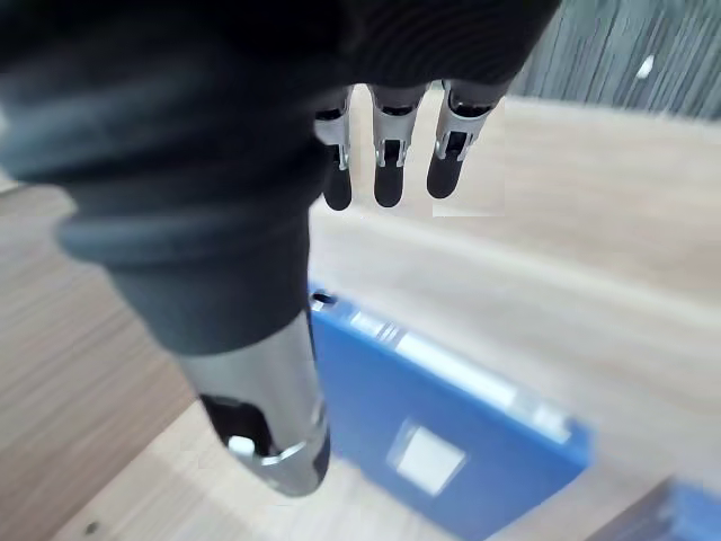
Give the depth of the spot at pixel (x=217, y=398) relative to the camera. 2.6 inches
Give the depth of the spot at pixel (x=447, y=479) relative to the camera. 12.9 inches
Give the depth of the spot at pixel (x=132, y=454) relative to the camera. 17.9 inches
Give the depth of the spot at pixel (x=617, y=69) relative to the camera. 17.9 inches
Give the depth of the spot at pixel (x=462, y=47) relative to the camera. 2.5 inches
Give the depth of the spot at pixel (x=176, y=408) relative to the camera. 19.8 inches
